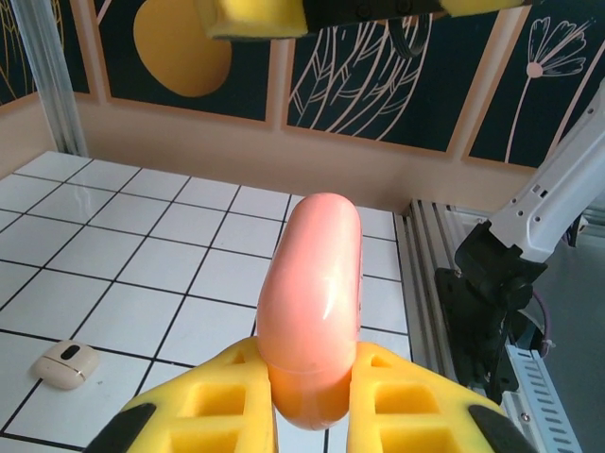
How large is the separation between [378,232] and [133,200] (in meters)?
0.43

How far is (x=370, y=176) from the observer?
2.487ft

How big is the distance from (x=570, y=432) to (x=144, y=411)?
0.52 meters

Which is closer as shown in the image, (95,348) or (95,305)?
(95,348)

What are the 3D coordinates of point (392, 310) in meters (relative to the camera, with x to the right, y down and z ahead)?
(0.128, 0.115, 0.521)

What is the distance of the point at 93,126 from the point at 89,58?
0.451ft

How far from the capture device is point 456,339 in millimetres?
492

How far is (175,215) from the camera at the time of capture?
63.0cm

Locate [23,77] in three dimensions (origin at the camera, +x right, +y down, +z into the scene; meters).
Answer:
(-0.496, -0.270, 0.662)

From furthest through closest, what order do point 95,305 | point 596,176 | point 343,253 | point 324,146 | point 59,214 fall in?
point 324,146
point 59,214
point 95,305
point 596,176
point 343,253

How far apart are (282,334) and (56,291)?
0.51 metres

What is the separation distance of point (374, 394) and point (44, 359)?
429 millimetres

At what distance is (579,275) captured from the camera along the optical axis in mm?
645

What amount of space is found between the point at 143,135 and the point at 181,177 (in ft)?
0.45

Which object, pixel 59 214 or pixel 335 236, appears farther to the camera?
pixel 59 214

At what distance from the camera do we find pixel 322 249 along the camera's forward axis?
0.263ft

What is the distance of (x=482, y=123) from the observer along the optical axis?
2.201 ft

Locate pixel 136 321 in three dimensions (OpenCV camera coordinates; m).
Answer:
(-0.201, 0.114, 0.455)

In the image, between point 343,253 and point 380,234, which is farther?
point 380,234

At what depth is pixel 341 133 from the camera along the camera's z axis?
2.350ft

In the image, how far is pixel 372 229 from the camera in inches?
26.34

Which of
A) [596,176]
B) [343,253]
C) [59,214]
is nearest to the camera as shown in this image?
[343,253]

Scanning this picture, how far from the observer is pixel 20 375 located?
1.262ft
